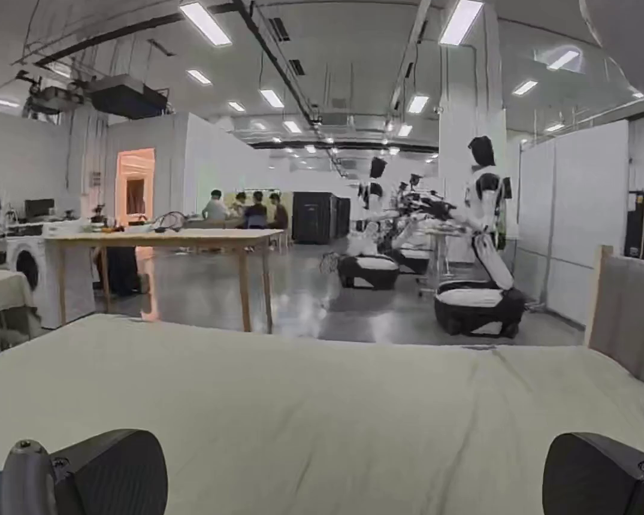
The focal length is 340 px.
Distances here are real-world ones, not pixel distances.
The distance separating the spot at x=98, y=266 and the spot at x=430, y=319 is roughly three hundred thirteen centimetres.
The scene depth at the spot at x=367, y=148 is eight hundred twenty-five centimetres.
Of the spot at x=392, y=104 and the spot at x=404, y=2, the one farther from the camera is the spot at x=392, y=104.
Relative to the camera, the spot at x=98, y=266 sits at a depth of two hundred eighty-four centimetres.
The camera is separated from the spot at x=303, y=181 by eight hundred forty-five centimetres.
